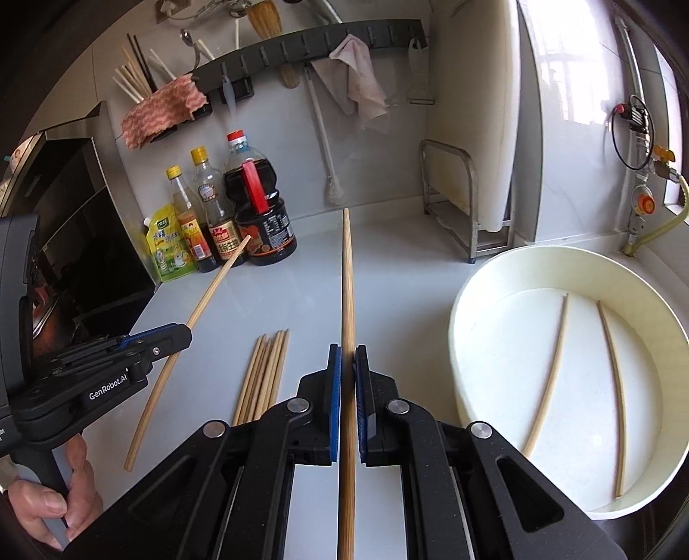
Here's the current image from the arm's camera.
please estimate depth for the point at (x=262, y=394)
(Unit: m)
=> It's roughly 0.263 m from the lens.
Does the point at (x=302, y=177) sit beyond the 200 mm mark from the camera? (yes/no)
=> yes
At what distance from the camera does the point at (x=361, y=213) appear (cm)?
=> Roughly 55.3 cm.
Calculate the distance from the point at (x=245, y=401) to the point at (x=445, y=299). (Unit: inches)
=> roughly 10.9 in
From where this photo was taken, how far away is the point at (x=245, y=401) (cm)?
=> 26.1 cm, roughly.
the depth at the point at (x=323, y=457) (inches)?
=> It's about 2.5 in away.
